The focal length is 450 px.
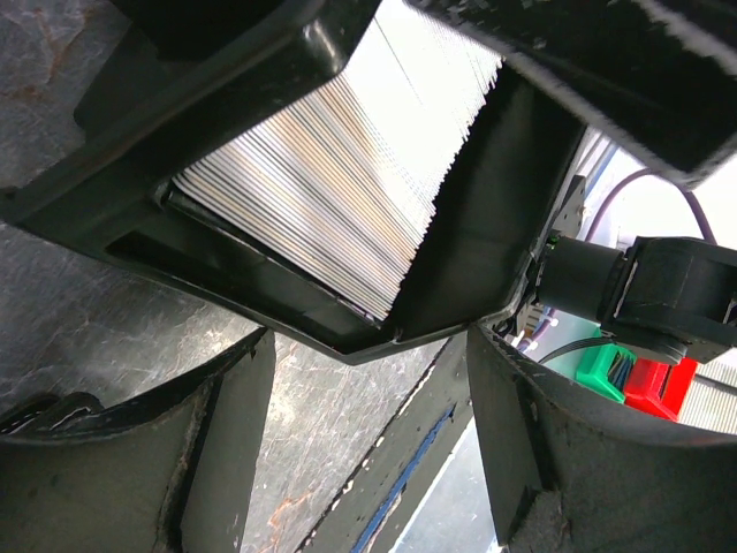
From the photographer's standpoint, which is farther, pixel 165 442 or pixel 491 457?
pixel 491 457

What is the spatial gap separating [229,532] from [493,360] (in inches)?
2.96

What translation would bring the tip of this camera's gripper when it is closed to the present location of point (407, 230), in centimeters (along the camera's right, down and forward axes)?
(1.2, -3.4, -0.7)

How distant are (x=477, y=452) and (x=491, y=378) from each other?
1.168 feet

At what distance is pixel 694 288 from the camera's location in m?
0.302

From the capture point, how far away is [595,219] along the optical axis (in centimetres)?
48.3

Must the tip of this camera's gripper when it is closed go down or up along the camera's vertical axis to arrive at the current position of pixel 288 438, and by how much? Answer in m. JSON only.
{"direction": "down", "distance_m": 0.054}

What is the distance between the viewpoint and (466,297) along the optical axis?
156 millimetres

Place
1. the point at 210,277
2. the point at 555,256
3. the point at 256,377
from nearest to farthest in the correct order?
the point at 210,277 < the point at 256,377 < the point at 555,256

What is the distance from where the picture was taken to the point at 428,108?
0.441 feet

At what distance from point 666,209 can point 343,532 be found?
60.8 centimetres

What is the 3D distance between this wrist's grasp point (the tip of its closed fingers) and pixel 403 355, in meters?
0.124

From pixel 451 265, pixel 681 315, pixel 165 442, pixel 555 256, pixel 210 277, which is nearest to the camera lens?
pixel 165 442

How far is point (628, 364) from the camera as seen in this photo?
28.35 inches

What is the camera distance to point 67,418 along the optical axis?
11.2 centimetres

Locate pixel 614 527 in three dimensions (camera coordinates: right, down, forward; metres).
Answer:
(0.033, 0.035, 0.062)

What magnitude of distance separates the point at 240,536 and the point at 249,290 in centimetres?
6.2

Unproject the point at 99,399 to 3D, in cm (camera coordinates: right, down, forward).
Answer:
(-8.0, 3.5, 13.0)

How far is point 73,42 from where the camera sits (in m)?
0.100

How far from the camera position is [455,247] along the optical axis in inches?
6.45

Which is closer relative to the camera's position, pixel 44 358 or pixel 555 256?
pixel 44 358

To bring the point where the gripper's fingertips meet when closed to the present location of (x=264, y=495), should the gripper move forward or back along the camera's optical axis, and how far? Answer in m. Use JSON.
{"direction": "forward", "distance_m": 0.055}

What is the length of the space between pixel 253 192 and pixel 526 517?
8.7 centimetres

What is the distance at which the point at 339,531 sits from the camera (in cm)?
26.9

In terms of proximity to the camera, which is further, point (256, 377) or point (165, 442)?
point (256, 377)

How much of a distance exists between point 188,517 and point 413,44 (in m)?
0.121

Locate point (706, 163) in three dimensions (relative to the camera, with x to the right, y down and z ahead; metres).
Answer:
(0.062, -0.021, 0.083)
